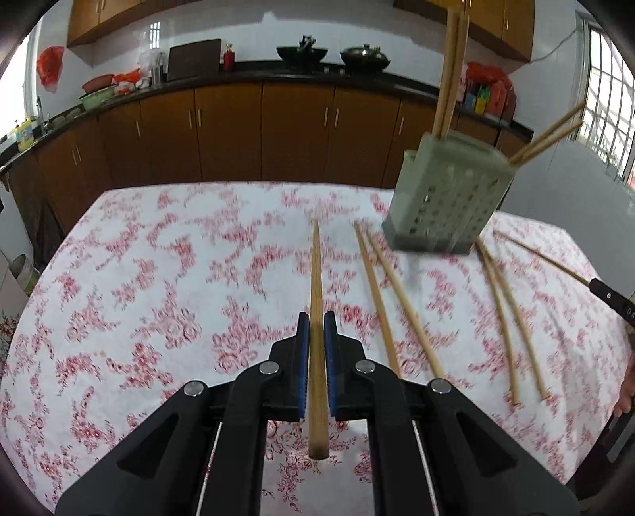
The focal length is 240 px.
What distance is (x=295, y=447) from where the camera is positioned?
0.13m

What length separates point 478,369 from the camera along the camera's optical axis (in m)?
0.17

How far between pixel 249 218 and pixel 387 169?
132.5 cm

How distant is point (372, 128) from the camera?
120.7 cm

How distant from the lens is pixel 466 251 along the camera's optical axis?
29.0 cm

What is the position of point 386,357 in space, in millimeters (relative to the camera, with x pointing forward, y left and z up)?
(183, -57, -81)

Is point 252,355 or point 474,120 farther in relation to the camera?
point 474,120

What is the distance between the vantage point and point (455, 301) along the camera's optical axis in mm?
231

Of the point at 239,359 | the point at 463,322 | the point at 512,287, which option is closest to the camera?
the point at 239,359

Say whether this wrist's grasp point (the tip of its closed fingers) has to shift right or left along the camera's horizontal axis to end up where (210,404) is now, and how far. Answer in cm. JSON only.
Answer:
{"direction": "left", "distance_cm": 3.2}

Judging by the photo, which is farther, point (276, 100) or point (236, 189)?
point (276, 100)

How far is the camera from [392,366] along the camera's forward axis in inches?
6.87

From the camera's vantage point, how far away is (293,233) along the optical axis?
27.9 centimetres

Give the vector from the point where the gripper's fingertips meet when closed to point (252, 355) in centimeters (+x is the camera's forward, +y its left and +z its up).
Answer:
(4.3, 4.9, -4.0)

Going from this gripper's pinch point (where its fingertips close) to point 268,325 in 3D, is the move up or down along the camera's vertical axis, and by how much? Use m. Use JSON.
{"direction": "down", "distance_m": 0.021}

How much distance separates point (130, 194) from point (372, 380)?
440mm

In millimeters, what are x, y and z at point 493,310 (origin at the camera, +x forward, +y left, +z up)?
(226, -205, -61)

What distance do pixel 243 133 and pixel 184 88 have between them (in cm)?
45.1

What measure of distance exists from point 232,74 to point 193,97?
10.59 inches

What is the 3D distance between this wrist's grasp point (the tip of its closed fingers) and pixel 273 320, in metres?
0.08

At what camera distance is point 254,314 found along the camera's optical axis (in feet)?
0.66

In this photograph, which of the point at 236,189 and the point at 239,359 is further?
the point at 236,189

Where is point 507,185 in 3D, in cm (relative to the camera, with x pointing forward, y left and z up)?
(21.0, -22.0, 8.4)

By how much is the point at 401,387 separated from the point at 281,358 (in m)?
0.04

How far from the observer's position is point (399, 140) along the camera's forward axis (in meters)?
1.26

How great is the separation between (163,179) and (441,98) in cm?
162.1

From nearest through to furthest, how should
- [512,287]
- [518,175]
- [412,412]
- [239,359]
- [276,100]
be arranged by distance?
[412,412]
[239,359]
[512,287]
[276,100]
[518,175]
